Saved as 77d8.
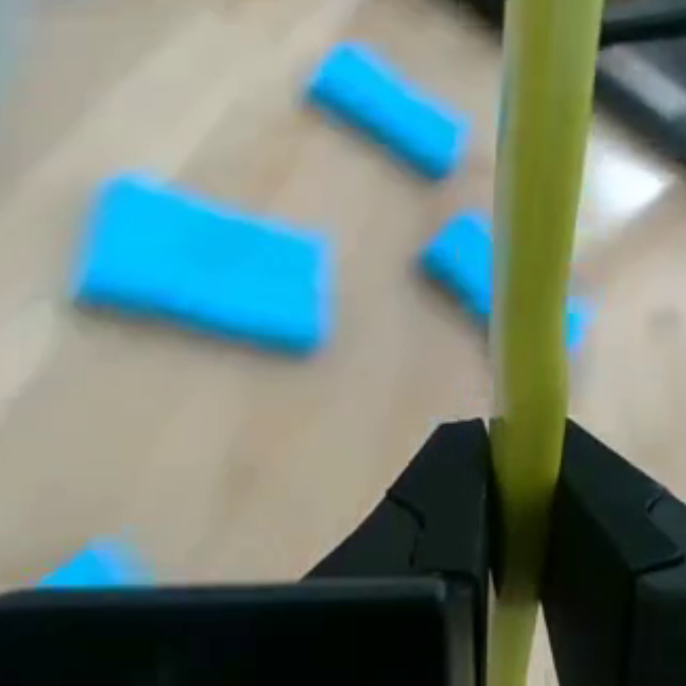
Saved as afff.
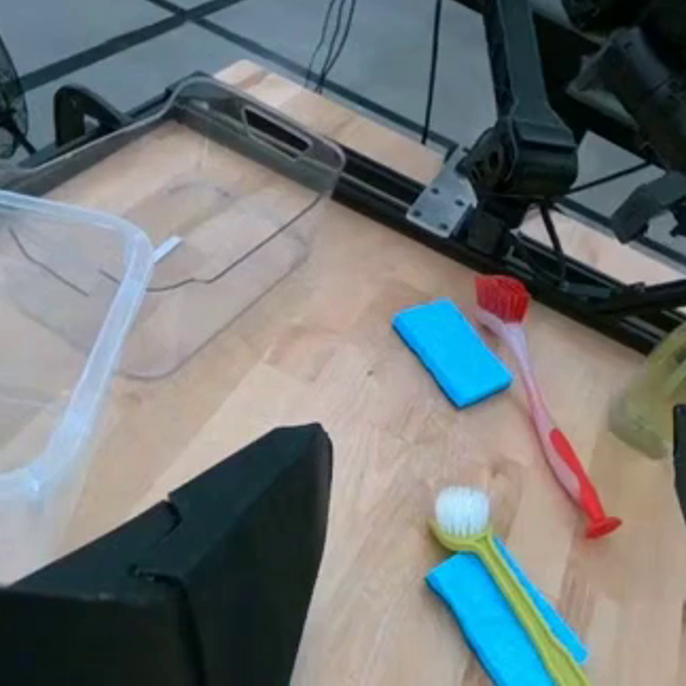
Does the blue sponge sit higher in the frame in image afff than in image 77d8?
no

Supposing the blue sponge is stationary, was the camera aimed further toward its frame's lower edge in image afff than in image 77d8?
no

